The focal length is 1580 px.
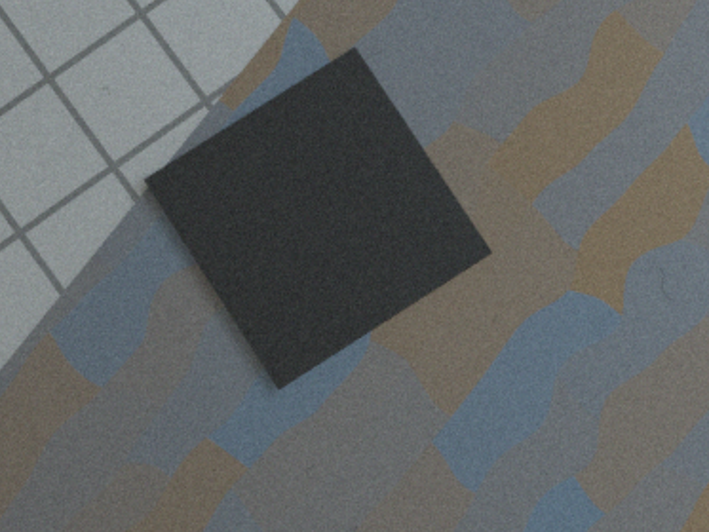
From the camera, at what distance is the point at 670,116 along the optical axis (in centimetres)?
46.8

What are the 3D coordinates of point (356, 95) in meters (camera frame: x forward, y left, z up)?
(0.470, -0.001, 0.050)

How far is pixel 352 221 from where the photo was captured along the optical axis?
46.4 cm

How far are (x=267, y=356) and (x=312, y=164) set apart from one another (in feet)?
0.191

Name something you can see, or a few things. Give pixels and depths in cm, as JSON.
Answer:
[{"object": "tile", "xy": [318, 217], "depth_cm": 46.4}]

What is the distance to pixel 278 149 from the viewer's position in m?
0.468

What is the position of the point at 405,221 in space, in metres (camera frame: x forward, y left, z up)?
(0.463, -0.015, 0.013)

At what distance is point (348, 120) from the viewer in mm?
469

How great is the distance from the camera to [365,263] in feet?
1.513

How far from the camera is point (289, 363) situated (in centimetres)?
45.7

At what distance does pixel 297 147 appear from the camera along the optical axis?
1.535 feet

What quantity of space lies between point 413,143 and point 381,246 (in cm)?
3.2

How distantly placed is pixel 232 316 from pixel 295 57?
3.15 inches

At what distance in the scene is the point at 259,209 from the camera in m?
0.465
